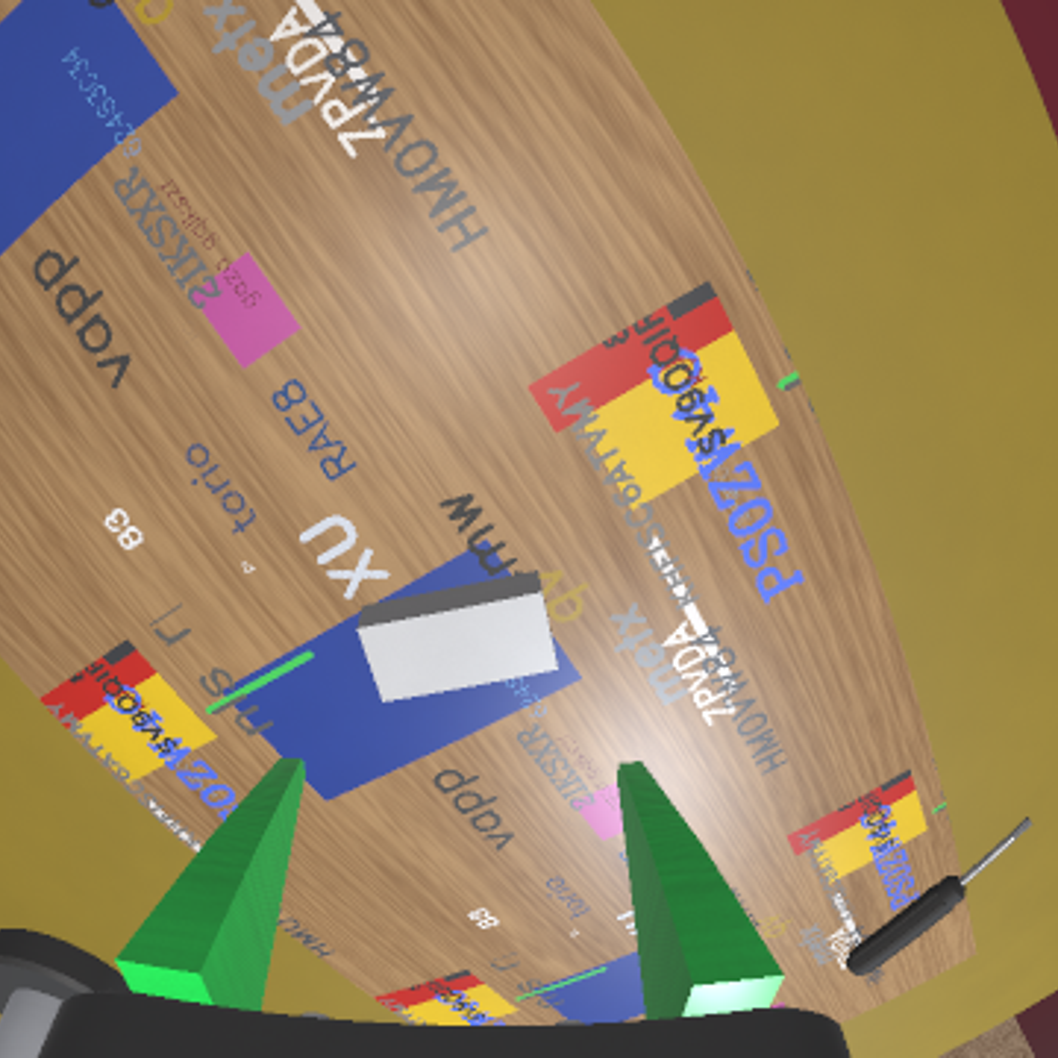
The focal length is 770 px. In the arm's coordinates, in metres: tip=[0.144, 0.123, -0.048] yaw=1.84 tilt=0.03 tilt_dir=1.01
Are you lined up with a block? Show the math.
Block: pixel (456, 636)
Going straight down, the gripper lands at: (461, 659)
Error right in the image ≈ -0.001 m
Error up in the image ≈ 0.008 m
Image right, in the arm's axes = (cos(yaw), sin(yaw)) = (cos(1.84), sin(1.84)) = (-0.266, 0.964)
Image up, in the arm's axes = (-sin(yaw), cos(yaw)) = (-0.964, -0.266)
Move = error right * image right + error up * image up = -0.001 * (-0.266, 0.964) + 0.008 * (-0.964, -0.266) = (-0.007, -0.003) m
Target = tip + move = (0.144, 0.123) + (-0.007, -0.003) = (0.137, 0.120) m
Distance to move = sqrt((-0.007)^2 + (-0.003)^2) = 0.008 m
Lined up (within 0.02 m)? 0.008 < 0.02, so yes
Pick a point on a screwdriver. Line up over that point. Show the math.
Screwdriver: pixel (921, 915)
Going straight down, the gripper lands at: (461, 659)
Error right in the image ≈ 0.196 m
Error up in the image ≈ -0.146 m
Image right, in the arm's axes = (cos(yaw), sin(yaw)) = (cos(1.84), sin(1.84)) = (-0.266, 0.964)
Image up, in the arm's axes = (-sin(yaw), cos(yaw)) = (-0.964, -0.266)
Move = error right * image right + error up * image up = 0.196 * (-0.266, 0.964) + (-0.146) * (-0.964, -0.266) = (0.089, 0.228) m
Target = tip + move = (0.144, 0.123) + (0.089, 0.228) = (0.233, 0.351) m
Distance to move = sqrt(0.089^2 + 0.228^2) = 0.245 m
Lined up before moving (within 0.02 m)? 0.245 >= 0.02, so no
